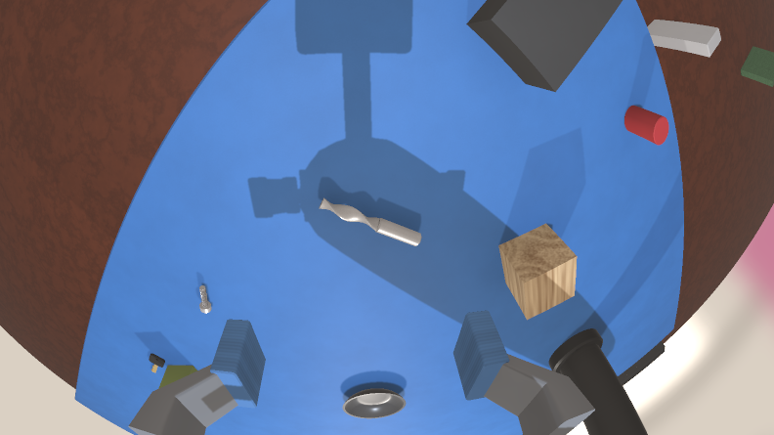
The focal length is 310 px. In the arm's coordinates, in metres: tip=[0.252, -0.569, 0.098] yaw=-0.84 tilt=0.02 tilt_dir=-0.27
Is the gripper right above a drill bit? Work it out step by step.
Drill bit: pixel (373, 222)
Where the gripper would land: (350, 191)
Error right in the picture ≈ 0.015 m
Error up in the picture ≈ -0.022 m
Picture right, in the arm's axes = (cos(yaw), sin(yaw)) = (cos(-0.84), sin(-0.84)) = (0.667, -0.745)
Picture up, in the arm's axes = (-sin(yaw), cos(yaw)) = (0.745, 0.667)
Move = error right × picture right + error up × picture up = 0.015 × (0.667, -0.745) + (-0.022) × (0.745, 0.667) = (-0.006, -0.026) m
Goal = tip + move = (0.252, -0.569) + (-0.006, -0.026) = (0.246, -0.595) m
Length of the move = √((-0.006)² + (-0.026)²) = 0.027 m
Lined up (within 0.02 m)? 0.027 ≥ 0.02, so no
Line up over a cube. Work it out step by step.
Cube: pixel (538, 270)
Where the gripper would land: (350, 191)
Error right in the picture ≈ 0.138 m
Error up in the picture ≈ -0.048 m
Picture right, in the arm's axes = (cos(yaw), sin(yaw)) = (cos(-0.84), sin(-0.84)) = (0.667, -0.745)
Picture up, in the arm's axes = (-sin(yaw), cos(yaw)) = (0.745, 0.667)
Move = error right × picture right + error up × picture up = 0.138 × (0.667, -0.745) + (-0.048) × (0.745, 0.667) = (0.056, -0.135) m
Goal = tip + move = (0.252, -0.569) + (0.056, -0.135) = (0.308, -0.704) m
Length of the move = √(0.056² + (-0.135)²) = 0.146 m
Lined up to begin with (within 0.02 m)? 0.146 ≥ 0.02, so no
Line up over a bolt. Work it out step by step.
Bolt: pixel (204, 303)
Where the gripper would land: (350, 191)
Error right in the picture ≈ -0.140 m
Error up in the picture ≈ -0.102 m
Picture right, in the arm's axes = (cos(yaw), sin(yaw)) = (cos(-0.84), sin(-0.84)) = (0.667, -0.745)
Picture up, in the arm's axes = (-sin(yaw), cos(yaw)) = (0.745, 0.667)
Move = error right × picture right + error up × picture up = -0.140 × (0.667, -0.745) + (-0.102) × (0.745, 0.667) = (-0.169, 0.036) m
Goal = tip + move = (0.252, -0.569) + (-0.169, 0.036) = (0.083, -0.533) m
Length of the move = √((-0.169)² + 0.036²) = 0.173 m
Lined up to begin with (within 0.02 m)? 0.173 ≥ 0.02, so no
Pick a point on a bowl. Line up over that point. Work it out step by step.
Bowl: pixel (373, 404)
Where the gripper would land: (350, 191)
Error right in the picture ≈ 0.018 m
Error up in the picture ≈ -0.312 m
Picture right, in the arm's axes = (cos(yaw), sin(yaw)) = (cos(-0.84), sin(-0.84)) = (0.667, -0.745)
Picture up, in the arm's axes = (-sin(yaw), cos(yaw)) = (0.745, 0.667)
Move = error right × picture right + error up × picture up = 0.018 × (0.667, -0.745) + (-0.312) × (0.745, 0.667) = (-0.220, -0.222) m
Goal = tip + move = (0.252, -0.569) + (-0.220, -0.222) = (0.032, -0.791) m
Length of the move = √((-0.220)² + (-0.222)²) = 0.313 m
Lined up to begin with (within 0.02 m)? 0.313 ≥ 0.02, so no
